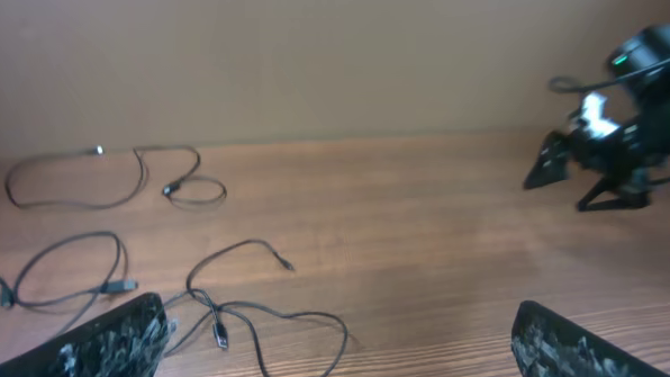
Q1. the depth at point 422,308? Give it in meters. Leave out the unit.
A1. 0.466

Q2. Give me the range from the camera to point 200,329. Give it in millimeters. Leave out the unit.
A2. 438

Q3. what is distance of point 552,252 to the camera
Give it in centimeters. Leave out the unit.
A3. 55.0

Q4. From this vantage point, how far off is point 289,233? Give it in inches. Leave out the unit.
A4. 22.5

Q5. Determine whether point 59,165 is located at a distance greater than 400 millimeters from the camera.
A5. Yes

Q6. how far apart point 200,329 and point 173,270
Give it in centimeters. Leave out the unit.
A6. 10.8

